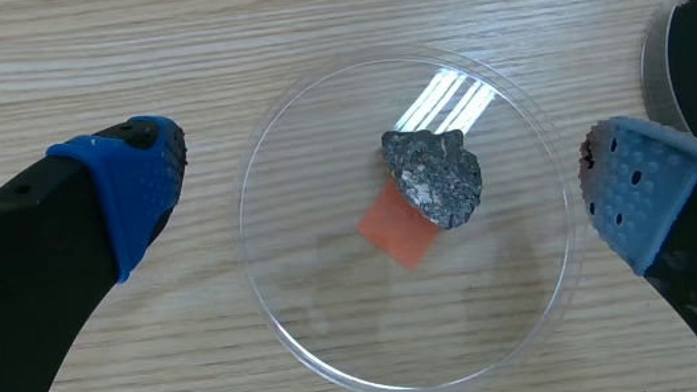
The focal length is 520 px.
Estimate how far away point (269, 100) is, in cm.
15.9
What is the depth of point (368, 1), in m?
0.17
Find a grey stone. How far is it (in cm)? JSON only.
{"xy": [436, 176], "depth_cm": 13.3}
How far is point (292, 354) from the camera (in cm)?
14.0
